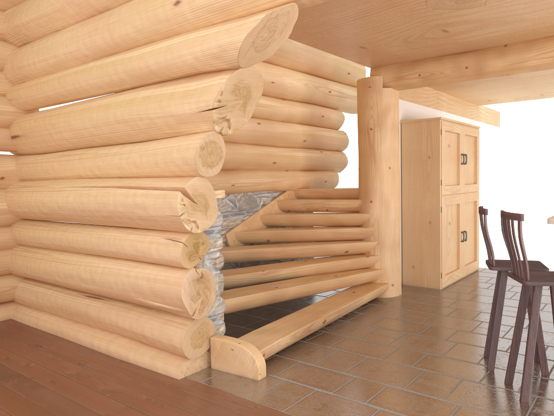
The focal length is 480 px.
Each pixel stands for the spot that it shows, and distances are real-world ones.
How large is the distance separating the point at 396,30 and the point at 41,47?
365 centimetres

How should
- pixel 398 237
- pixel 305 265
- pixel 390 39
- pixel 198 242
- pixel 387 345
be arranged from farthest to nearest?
pixel 398 237 → pixel 305 265 → pixel 390 39 → pixel 387 345 → pixel 198 242

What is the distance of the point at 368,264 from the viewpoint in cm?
629

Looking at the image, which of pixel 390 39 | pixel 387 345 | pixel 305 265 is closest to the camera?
pixel 387 345

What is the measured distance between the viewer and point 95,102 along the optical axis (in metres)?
4.62

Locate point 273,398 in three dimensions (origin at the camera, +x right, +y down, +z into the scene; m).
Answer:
(-0.03, 1.38, 3.49)

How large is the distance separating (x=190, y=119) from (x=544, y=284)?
9.32 feet

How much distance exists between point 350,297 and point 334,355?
1.40 m

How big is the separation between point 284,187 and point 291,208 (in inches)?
12.3

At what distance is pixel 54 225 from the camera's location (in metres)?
5.23

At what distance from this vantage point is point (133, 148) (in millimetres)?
4355

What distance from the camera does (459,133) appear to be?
7.25m

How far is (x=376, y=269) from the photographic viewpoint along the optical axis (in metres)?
6.31

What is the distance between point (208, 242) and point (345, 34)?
8.32ft

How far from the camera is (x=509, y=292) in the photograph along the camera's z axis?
6483mm

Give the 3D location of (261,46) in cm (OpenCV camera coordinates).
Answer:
(-11, -115, 341)

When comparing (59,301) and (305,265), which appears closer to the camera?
(59,301)

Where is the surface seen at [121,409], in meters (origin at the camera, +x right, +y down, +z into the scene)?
(-1.09, 1.41, 3.38)

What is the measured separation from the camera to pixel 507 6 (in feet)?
13.6

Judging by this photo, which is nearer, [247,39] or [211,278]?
[247,39]

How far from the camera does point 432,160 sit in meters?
6.73

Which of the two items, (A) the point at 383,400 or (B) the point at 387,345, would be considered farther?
(B) the point at 387,345

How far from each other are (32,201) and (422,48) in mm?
4616
